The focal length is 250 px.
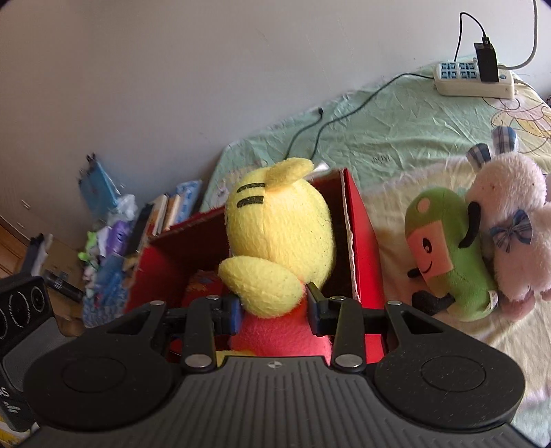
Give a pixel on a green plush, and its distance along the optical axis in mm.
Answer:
(444, 255), 179 mm

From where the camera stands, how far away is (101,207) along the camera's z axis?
0.81 meters

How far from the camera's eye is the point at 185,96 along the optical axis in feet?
1.88

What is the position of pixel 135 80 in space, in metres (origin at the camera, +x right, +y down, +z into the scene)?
(-0.366, -0.372, 0.525)

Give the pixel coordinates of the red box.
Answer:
(362,241)

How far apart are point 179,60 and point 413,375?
26.07 inches

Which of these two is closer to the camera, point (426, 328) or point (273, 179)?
point (426, 328)

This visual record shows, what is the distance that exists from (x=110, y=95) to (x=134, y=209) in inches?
16.47

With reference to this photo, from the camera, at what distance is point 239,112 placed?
1.984ft

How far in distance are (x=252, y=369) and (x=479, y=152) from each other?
277 mm

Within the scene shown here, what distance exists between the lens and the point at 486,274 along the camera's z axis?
0.523ft

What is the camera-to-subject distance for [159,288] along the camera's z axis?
0.34 metres

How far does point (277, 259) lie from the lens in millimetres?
128

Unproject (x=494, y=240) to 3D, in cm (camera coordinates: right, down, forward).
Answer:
(17.7, 1.4, 15.2)

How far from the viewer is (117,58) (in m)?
0.47

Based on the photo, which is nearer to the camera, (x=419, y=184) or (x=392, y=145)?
(x=419, y=184)

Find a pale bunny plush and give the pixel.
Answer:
(509, 227)

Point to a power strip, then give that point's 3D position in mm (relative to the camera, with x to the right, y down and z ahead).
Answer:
(472, 79), at (347, -251, 298)

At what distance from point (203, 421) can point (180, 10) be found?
0.64m

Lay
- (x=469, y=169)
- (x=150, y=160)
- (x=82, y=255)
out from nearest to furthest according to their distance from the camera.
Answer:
1. (x=469, y=169)
2. (x=150, y=160)
3. (x=82, y=255)

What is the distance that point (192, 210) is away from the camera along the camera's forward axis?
2.211 feet
